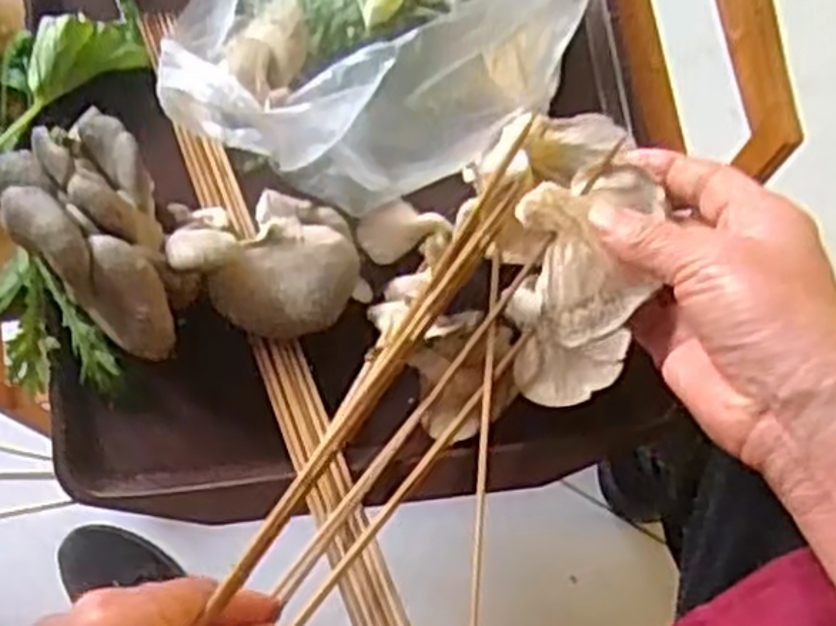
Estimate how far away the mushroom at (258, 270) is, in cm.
49.3
